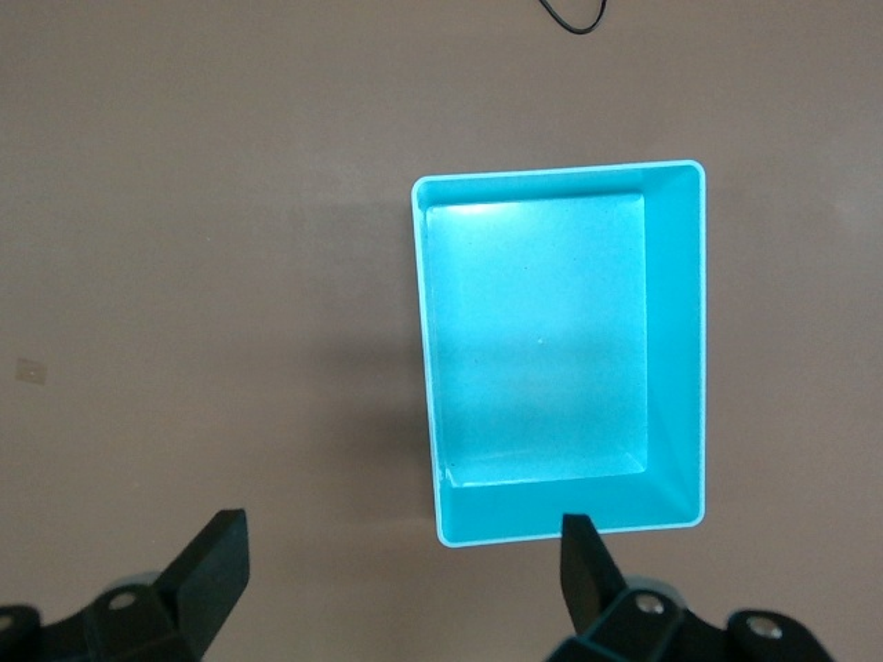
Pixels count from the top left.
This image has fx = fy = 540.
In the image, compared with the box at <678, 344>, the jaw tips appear lower.
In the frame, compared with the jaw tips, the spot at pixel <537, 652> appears lower.
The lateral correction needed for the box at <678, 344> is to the right.
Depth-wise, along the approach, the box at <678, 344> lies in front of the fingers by 0.332 m.
